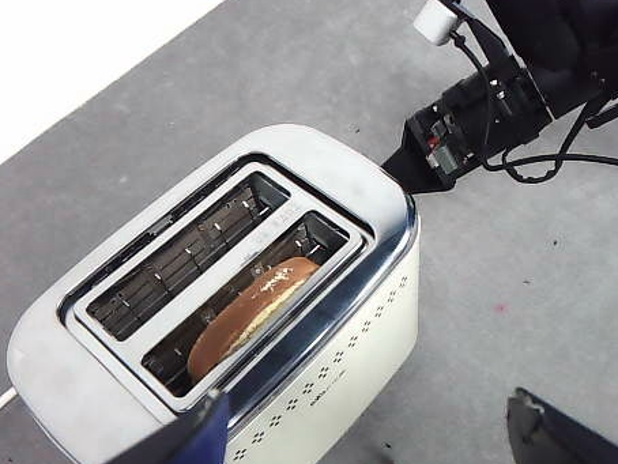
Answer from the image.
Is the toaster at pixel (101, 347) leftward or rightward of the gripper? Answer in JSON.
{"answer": "left"}
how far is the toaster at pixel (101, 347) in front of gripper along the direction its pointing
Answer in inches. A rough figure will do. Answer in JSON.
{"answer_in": 8}
